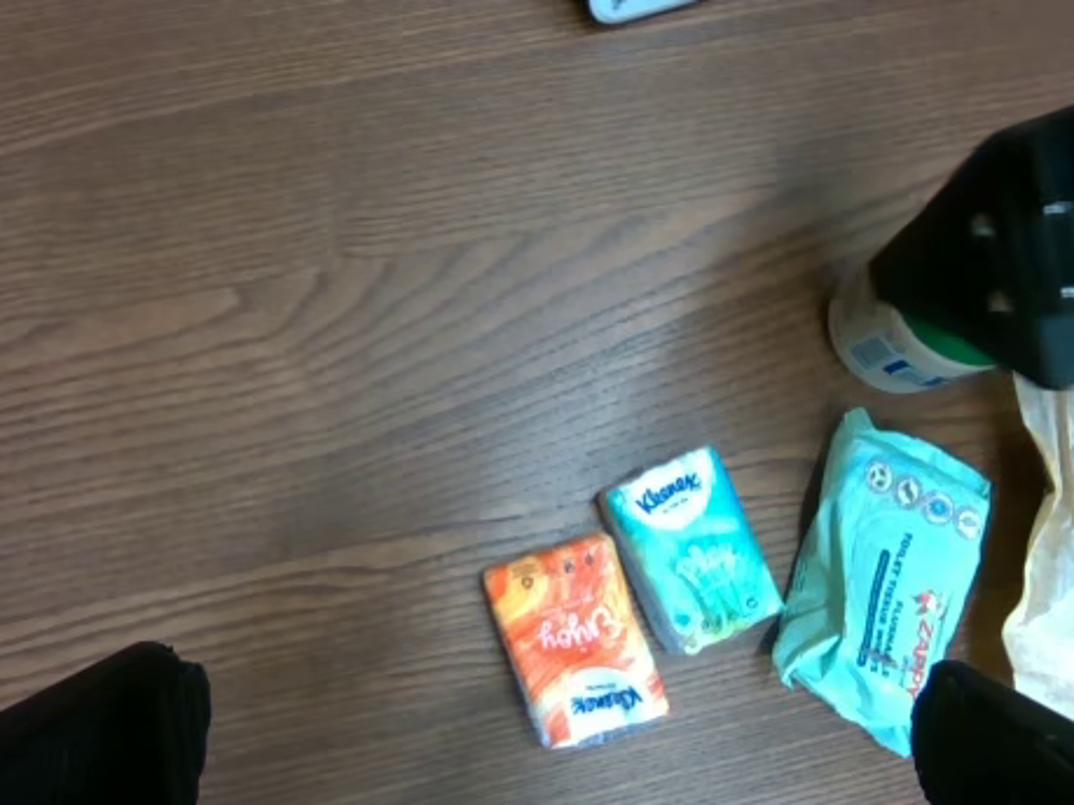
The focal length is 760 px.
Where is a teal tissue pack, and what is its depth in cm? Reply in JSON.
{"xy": [675, 513], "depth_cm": 30.3}
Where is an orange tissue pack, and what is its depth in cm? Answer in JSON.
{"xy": [560, 595], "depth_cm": 29.3}
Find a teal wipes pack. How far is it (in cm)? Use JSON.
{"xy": [887, 560], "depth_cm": 31.4}
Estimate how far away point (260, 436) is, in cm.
32.2
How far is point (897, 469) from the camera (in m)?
0.322
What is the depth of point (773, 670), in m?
0.326
